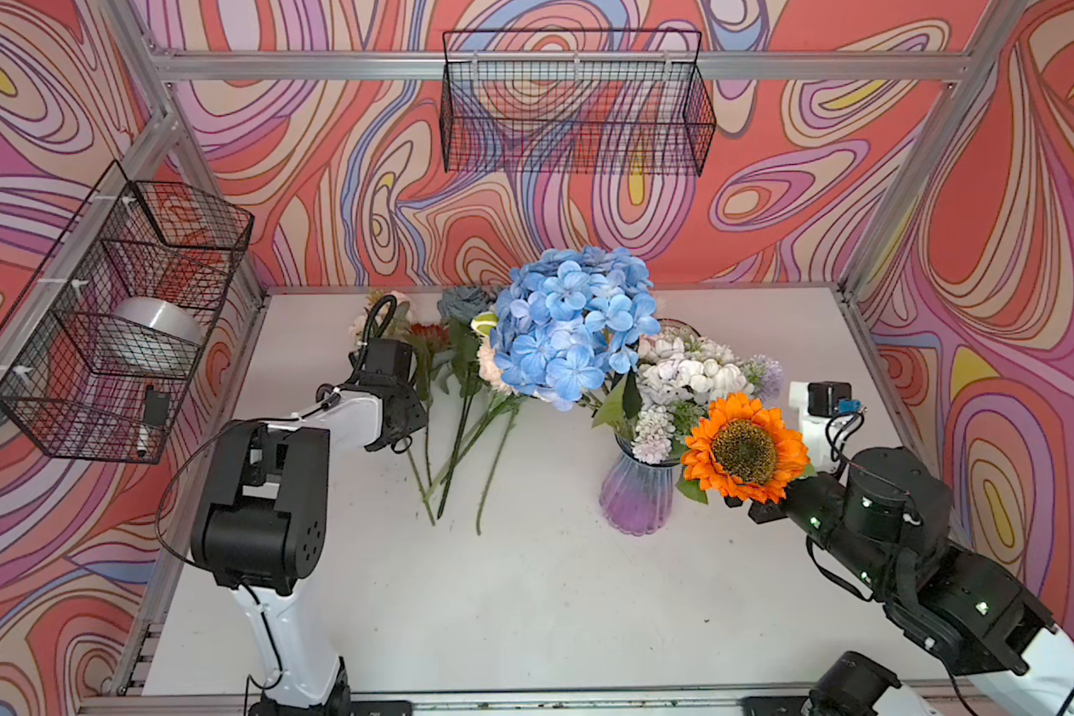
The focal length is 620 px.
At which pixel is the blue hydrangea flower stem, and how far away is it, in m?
(564, 315), 0.557 m
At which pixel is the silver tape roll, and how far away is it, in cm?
(145, 336), 71.2 cm
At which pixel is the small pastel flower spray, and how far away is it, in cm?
(488, 323), 64.2 cm
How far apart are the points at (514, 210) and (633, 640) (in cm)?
74.1
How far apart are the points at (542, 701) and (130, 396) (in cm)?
62.8
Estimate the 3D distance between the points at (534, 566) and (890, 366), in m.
0.787
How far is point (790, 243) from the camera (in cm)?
123.0
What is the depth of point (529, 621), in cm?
83.7
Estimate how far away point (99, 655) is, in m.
0.802
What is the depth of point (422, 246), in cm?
120.6
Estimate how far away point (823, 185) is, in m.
1.127
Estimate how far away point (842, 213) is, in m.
1.167
